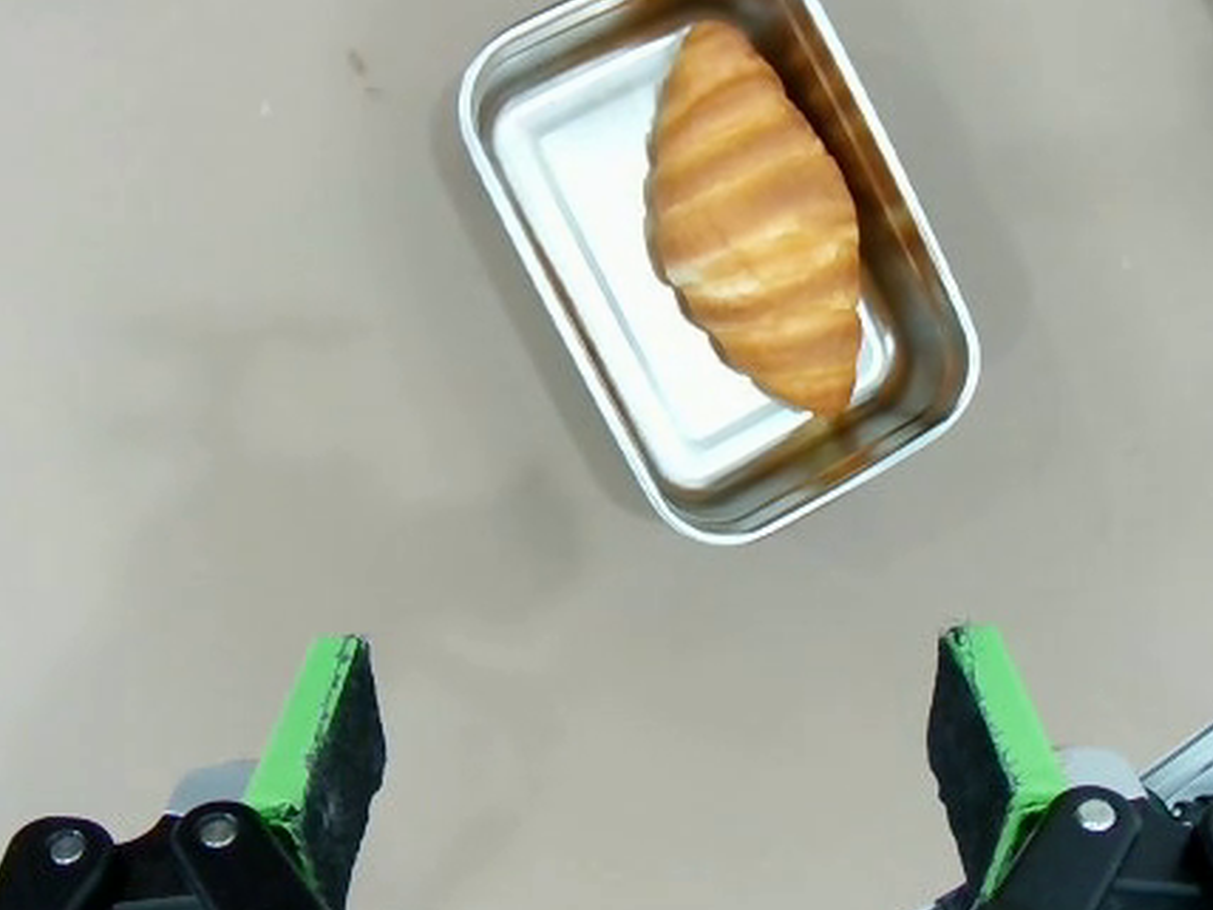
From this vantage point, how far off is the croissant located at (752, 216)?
339 millimetres
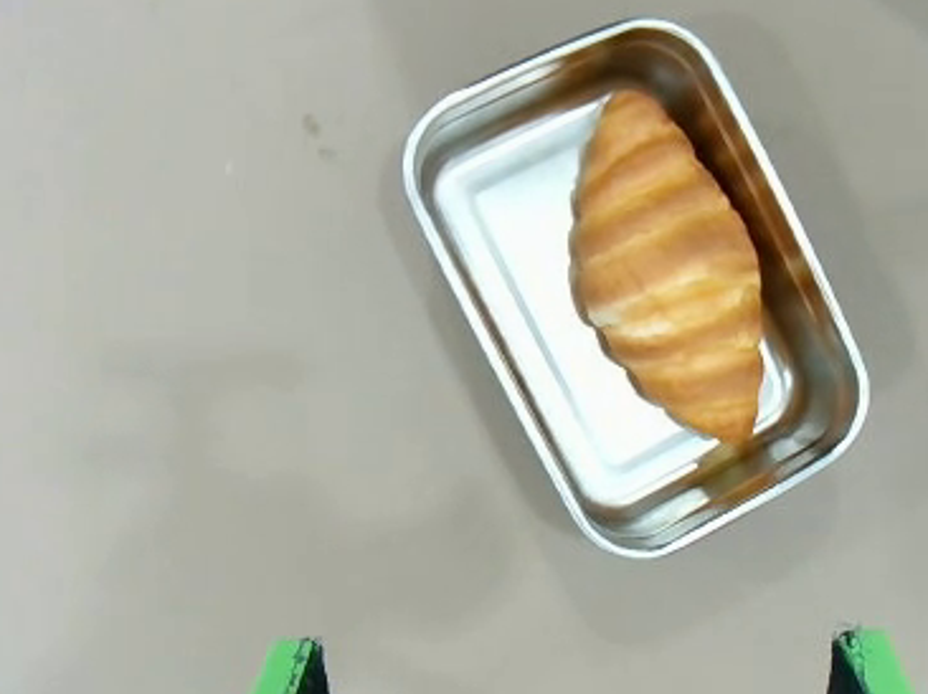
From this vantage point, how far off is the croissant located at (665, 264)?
339 millimetres
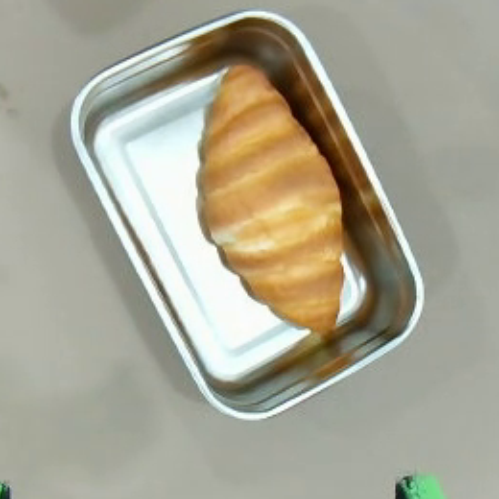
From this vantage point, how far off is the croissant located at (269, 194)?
339 millimetres
